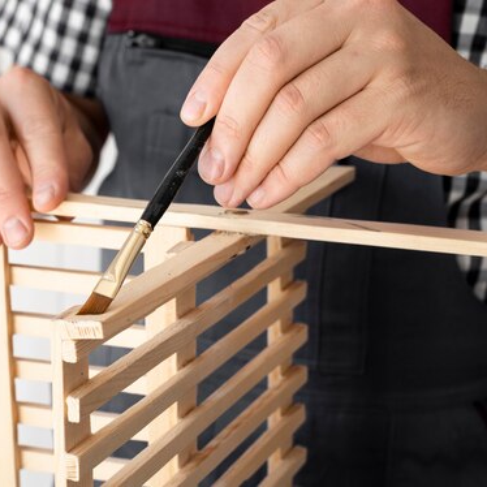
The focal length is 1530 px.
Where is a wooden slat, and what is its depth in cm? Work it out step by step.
Pixel: (180, 384)
Endpoints: (68, 462), (279, 309)
Size in pixels = sqrt((279 - 68)^2 + (462 - 309)^2) = 261 px
Physical size: about 11.7 cm
Depth = focal length * physical size / size in pixels = 1530 * 11.7 / 261 = 68.6 cm
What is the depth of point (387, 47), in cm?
71.9
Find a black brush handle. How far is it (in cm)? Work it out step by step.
Pixel: (176, 175)
Endpoints: (147, 222), (212, 117)
Size in pixels = sqrt((212 - 147)^2 + (222 - 117)^2) = 123 px
Physical size: about 5.7 cm
Depth = focal length * physical size / size in pixels = 1530 * 5.7 / 123 = 70.9 cm
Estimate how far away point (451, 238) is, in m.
0.71
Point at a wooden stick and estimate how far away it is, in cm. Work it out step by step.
Pixel: (181, 333)
Endpoints: (69, 409), (301, 255)
Size in pixels = sqrt((301 - 69)^2 + (409 - 255)^2) = 278 px
Physical size: about 12.2 cm
Depth = focal length * physical size / size in pixels = 1530 * 12.2 / 278 = 67.1 cm
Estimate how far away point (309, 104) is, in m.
0.71
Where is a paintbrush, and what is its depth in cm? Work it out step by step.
Pixel: (145, 224)
Endpoints: (90, 313), (212, 117)
Size in pixels = sqrt((212 - 90)^2 + (313 - 117)^2) = 231 px
Physical size: about 10.3 cm
Depth = focal length * physical size / size in pixels = 1530 * 10.3 / 231 = 68.2 cm
